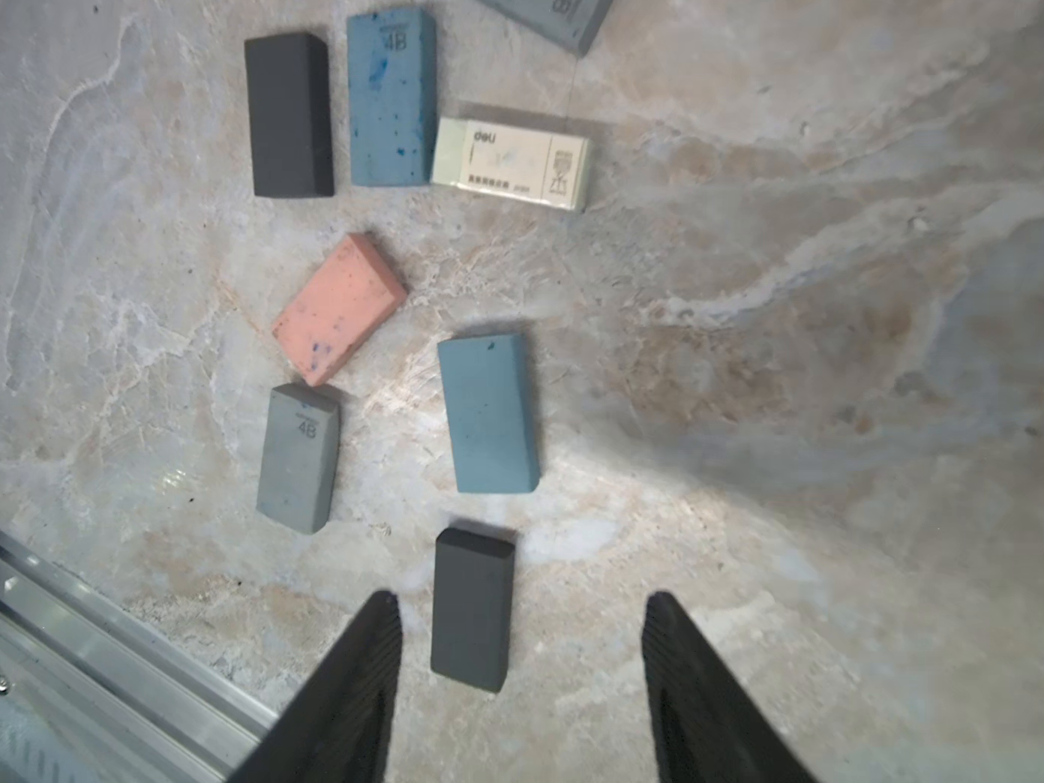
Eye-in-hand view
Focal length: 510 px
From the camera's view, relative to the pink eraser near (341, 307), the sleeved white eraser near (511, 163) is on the right.
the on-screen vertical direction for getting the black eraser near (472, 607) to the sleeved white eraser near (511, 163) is up
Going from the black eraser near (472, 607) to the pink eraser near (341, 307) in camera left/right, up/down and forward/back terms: 41 millimeters left, 89 millimeters up and 0 millimeters back.
